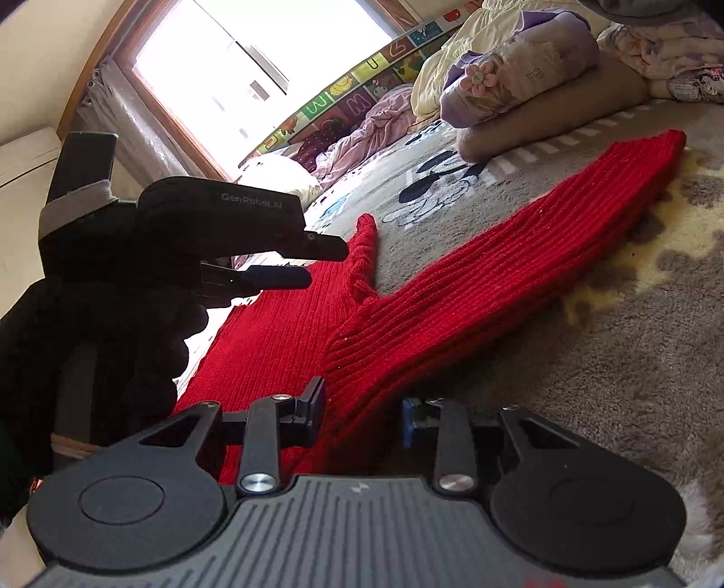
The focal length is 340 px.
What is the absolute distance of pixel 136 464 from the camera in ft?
0.175

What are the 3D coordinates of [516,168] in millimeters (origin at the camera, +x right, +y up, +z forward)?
(151, 131, 277)

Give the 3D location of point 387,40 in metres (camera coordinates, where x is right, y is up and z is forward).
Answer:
(0.160, 1.416, 1.389)

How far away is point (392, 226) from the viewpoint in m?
0.381

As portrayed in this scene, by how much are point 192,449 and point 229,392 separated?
239 millimetres

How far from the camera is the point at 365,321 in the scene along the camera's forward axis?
0.205 meters

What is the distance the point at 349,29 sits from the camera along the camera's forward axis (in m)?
1.377

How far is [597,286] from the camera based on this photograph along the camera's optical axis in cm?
11.9

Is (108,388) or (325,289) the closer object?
(108,388)

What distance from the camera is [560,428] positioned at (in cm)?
7.0

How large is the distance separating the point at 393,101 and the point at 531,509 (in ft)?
4.836

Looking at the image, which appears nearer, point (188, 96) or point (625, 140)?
point (625, 140)

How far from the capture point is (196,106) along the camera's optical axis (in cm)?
171.9

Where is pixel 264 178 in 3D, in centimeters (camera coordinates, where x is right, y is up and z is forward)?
(-38.3, 51.8, 127.6)

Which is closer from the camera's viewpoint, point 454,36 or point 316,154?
point 454,36

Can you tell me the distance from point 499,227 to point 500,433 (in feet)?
0.447

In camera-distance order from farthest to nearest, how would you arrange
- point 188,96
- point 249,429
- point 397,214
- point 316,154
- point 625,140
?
1. point 188,96
2. point 316,154
3. point 397,214
4. point 625,140
5. point 249,429

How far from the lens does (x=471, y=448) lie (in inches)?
2.67

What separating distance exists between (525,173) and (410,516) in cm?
29.0

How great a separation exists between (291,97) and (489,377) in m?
1.989

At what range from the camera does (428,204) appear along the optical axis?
1.181ft

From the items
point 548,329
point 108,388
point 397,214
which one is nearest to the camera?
point 108,388

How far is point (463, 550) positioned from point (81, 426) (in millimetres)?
134
